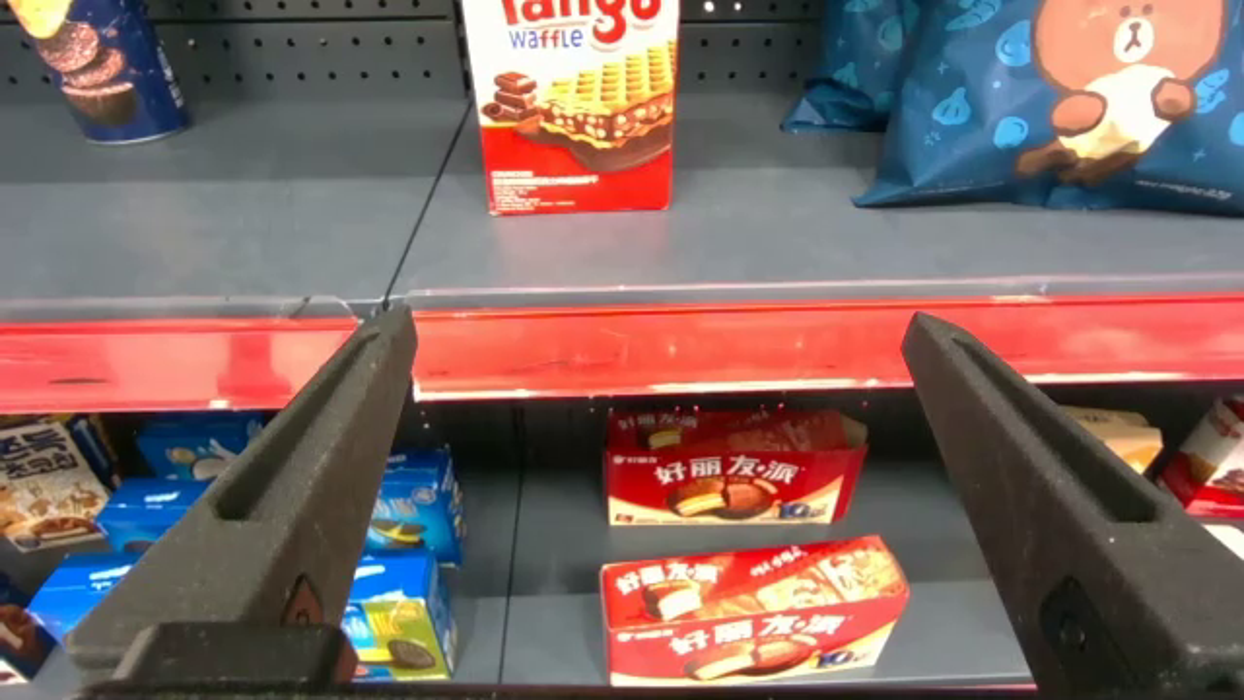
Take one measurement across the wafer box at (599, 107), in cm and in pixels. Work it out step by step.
Physical size ~ 10.1 cm
Endpoints: (477, 107), (673, 107)
Apparent size = 673 - 477 = 196 px
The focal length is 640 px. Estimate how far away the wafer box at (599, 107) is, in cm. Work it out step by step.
Distance = focal length * physical size / apparent size = 640 * 10.1 / 196 = 33.0 cm
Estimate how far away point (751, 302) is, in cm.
28.8
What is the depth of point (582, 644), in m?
0.584
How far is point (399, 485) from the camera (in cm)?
56.6
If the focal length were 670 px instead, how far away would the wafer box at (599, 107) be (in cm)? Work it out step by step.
Distance = focal length * physical size / apparent size = 670 * 10.1 / 196 = 34.5 cm
